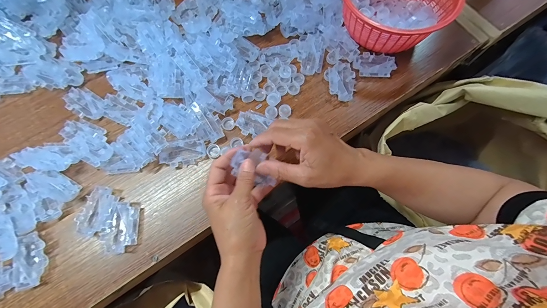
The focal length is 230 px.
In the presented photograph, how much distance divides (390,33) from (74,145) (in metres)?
0.51

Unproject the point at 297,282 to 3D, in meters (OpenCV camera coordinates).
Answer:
(0.037, 0.195, 0.357)

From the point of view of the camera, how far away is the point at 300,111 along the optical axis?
38.8cm

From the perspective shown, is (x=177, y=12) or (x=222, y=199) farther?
(x=177, y=12)

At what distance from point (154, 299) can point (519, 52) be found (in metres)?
1.27

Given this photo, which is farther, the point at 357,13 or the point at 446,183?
the point at 357,13

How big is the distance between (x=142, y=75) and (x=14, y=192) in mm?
253

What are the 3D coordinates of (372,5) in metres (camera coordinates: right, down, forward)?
(0.185, -0.277, 0.439)

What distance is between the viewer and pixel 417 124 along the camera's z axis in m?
0.44

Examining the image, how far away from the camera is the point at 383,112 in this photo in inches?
16.33

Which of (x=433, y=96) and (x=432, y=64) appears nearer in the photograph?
(x=432, y=64)

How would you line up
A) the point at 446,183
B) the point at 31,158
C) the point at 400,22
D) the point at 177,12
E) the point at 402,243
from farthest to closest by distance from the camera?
the point at 177,12
the point at 400,22
the point at 31,158
the point at 446,183
the point at 402,243

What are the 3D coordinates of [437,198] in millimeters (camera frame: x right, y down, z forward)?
(215, 58, 308)

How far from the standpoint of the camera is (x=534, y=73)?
0.81 meters

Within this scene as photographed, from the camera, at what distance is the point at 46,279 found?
31.4 cm

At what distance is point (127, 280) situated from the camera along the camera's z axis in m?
0.31

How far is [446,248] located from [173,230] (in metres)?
0.33

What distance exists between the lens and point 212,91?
14.82 inches

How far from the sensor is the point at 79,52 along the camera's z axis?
398mm

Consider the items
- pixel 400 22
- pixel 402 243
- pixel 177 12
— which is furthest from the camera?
pixel 177 12

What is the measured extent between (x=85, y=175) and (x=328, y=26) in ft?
1.55

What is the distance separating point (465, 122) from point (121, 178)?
0.94 meters

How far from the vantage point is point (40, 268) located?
31.7 cm
